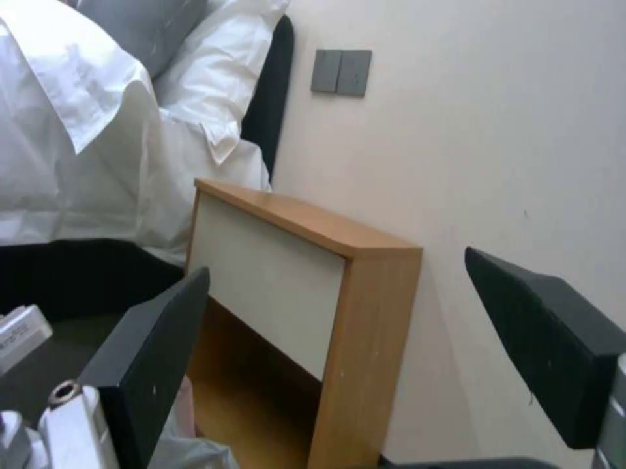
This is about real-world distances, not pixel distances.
The estimated distance from point column 604, row 105 to point column 267, row 73 is 75.7 centimetres.
Of the two, point column 360, row 84 and point column 33, row 121, the farther is point column 360, row 84.
The z-distance from the camera to point column 267, row 73 is 91.2 centimetres.
Relative to the camera, point column 604, row 105 sits at a depth of 53.9 centimetres.
